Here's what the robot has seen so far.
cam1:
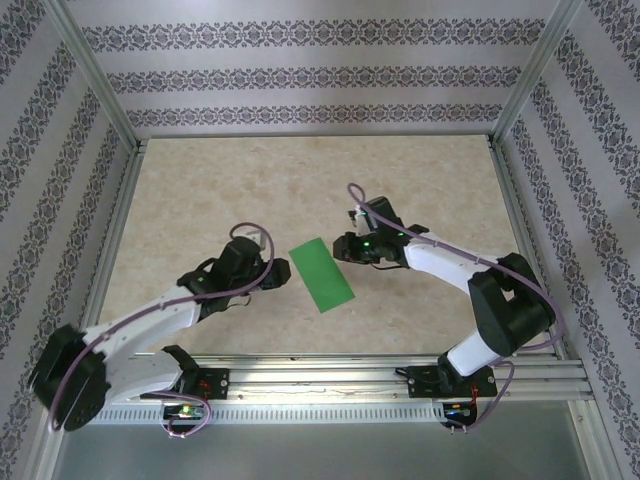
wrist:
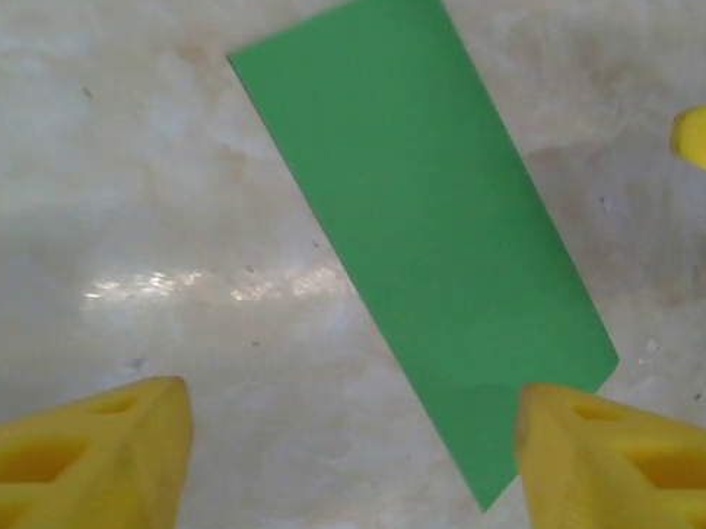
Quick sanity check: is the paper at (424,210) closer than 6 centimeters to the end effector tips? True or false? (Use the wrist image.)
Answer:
False
